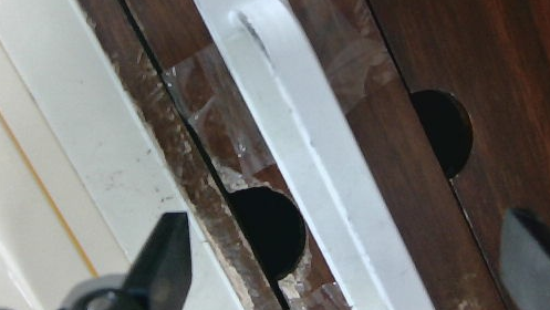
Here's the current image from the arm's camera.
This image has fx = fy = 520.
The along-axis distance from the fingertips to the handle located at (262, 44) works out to 0.9 centimetres.
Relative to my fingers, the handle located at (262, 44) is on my left.
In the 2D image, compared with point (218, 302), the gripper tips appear higher.
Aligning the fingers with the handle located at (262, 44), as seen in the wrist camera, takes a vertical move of 4.9 centimetres up.
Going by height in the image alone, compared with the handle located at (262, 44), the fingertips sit lower.
